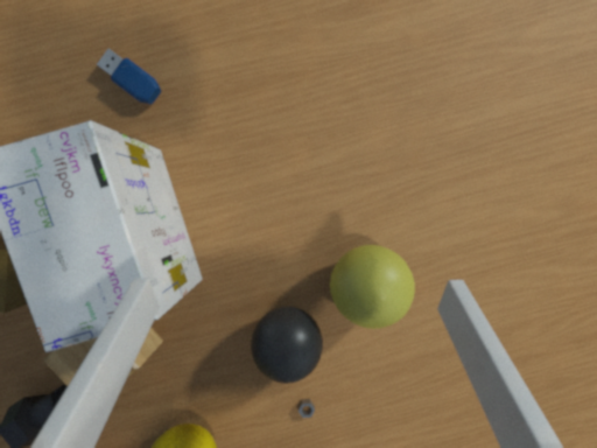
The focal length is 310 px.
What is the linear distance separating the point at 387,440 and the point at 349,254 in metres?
0.141

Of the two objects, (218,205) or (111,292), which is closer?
(111,292)

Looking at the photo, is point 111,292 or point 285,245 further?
point 285,245

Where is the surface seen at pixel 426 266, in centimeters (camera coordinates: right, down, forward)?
(8.5, 2.8, 20.9)

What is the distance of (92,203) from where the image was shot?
0.420 feet

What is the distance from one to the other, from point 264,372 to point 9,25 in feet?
0.839

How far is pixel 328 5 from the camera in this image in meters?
0.196

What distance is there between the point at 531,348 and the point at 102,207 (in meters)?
0.272

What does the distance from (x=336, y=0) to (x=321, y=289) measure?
183 mm

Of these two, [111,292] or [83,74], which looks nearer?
[111,292]

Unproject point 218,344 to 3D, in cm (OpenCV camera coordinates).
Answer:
(-5.3, 8.0, 20.7)

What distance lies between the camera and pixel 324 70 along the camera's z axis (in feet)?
0.650

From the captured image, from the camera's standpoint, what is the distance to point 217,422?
0.211m

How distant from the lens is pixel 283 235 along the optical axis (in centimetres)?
20.4

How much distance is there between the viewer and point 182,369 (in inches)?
8.16

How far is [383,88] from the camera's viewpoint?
0.657 ft

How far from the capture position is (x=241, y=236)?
0.203m
